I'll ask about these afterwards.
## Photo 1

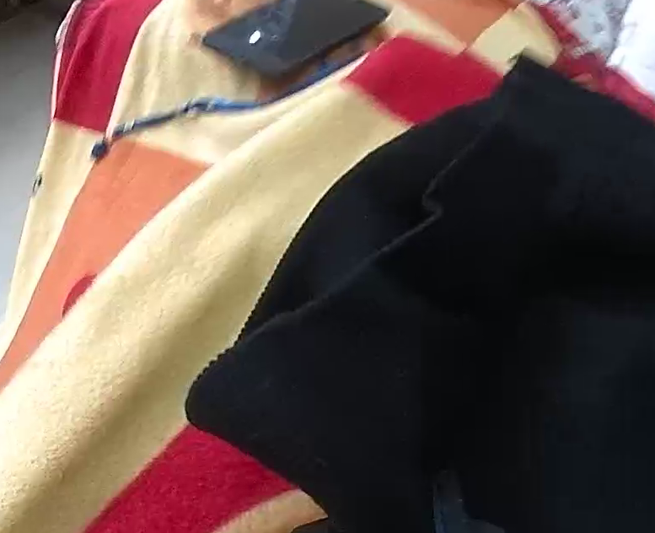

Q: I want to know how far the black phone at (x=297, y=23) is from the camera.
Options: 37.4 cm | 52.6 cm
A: 37.4 cm
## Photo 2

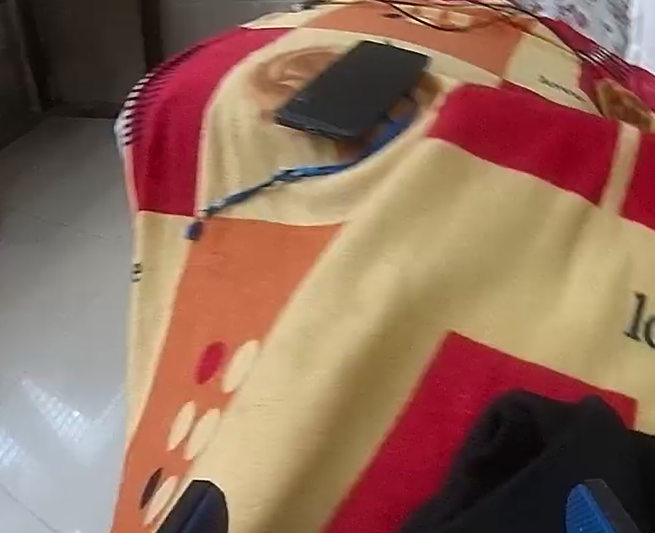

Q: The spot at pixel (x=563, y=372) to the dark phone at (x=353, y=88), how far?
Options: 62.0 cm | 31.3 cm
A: 31.3 cm
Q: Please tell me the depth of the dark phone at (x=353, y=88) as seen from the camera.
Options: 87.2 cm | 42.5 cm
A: 42.5 cm
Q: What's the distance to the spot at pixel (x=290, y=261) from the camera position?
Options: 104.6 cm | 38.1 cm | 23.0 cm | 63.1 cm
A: 38.1 cm
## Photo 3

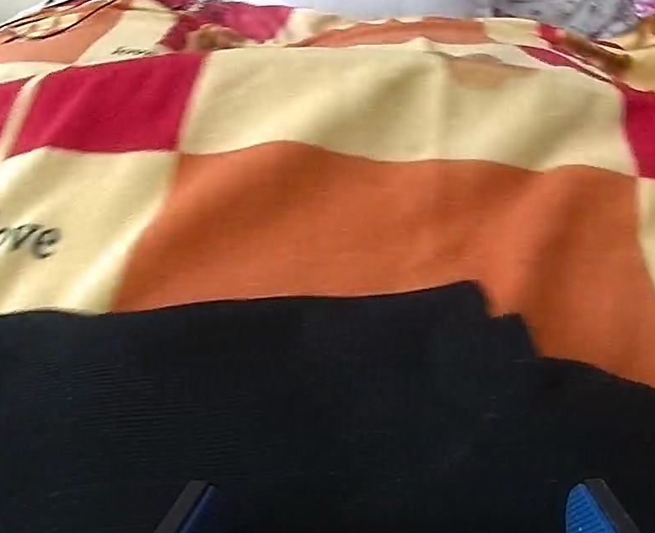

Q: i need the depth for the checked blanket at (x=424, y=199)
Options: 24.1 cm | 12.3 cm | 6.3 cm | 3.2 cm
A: 24.1 cm
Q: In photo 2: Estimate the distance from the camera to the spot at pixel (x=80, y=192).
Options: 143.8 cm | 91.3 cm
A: 143.8 cm
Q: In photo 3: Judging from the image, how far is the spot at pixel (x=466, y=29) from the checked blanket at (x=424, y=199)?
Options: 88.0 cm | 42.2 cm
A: 42.2 cm
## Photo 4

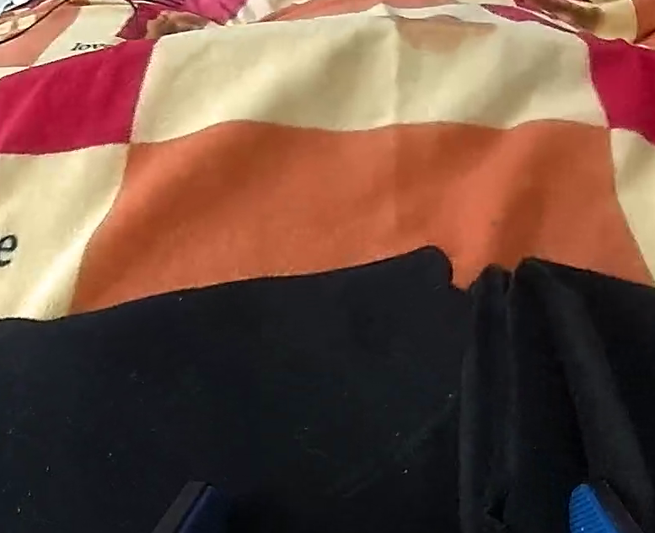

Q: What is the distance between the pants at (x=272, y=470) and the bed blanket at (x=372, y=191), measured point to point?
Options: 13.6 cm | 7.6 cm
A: 13.6 cm
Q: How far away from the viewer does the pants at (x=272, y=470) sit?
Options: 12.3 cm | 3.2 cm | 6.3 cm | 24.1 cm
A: 12.3 cm
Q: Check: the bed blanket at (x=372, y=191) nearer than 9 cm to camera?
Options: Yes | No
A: No
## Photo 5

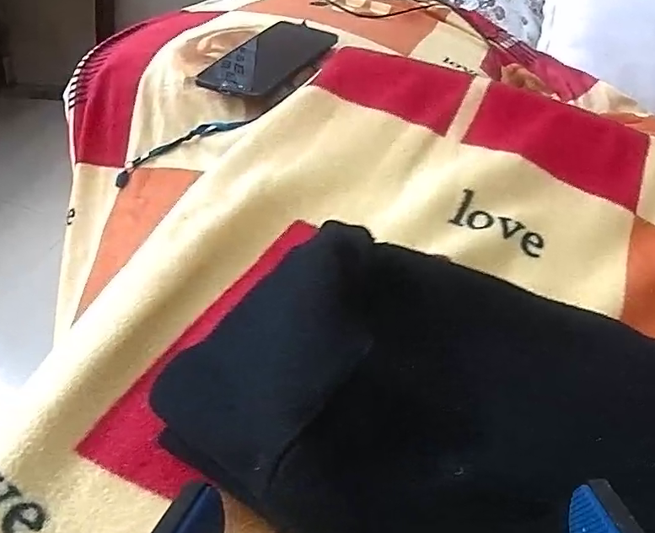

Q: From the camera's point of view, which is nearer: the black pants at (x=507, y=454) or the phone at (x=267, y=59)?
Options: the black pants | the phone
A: the black pants
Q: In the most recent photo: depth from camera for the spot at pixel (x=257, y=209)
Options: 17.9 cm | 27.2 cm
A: 27.2 cm
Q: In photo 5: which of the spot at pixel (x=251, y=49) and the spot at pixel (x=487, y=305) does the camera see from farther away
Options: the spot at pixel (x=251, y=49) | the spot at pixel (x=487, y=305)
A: the spot at pixel (x=251, y=49)
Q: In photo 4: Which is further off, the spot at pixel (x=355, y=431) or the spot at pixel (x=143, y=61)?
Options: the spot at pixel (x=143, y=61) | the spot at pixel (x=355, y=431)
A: the spot at pixel (x=143, y=61)
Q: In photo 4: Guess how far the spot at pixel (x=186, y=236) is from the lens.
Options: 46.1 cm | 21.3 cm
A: 21.3 cm
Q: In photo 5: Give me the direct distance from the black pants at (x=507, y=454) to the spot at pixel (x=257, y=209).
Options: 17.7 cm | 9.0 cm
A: 17.7 cm
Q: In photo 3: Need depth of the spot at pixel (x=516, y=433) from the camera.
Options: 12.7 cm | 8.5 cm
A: 12.7 cm
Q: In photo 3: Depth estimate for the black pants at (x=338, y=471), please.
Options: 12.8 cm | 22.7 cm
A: 12.8 cm
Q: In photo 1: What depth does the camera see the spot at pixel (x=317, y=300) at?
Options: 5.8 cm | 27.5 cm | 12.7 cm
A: 12.7 cm
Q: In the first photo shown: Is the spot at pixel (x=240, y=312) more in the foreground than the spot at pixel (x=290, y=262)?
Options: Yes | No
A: No
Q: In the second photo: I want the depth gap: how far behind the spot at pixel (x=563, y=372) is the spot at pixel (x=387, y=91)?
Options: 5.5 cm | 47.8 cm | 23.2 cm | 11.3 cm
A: 23.2 cm
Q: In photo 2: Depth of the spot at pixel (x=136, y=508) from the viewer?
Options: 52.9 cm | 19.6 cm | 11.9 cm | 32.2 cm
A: 32.2 cm
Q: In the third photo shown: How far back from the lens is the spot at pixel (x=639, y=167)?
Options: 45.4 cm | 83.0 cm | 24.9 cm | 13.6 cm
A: 24.9 cm
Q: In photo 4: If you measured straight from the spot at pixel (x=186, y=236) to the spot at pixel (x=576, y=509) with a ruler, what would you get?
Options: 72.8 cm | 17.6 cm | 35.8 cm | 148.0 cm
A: 17.6 cm
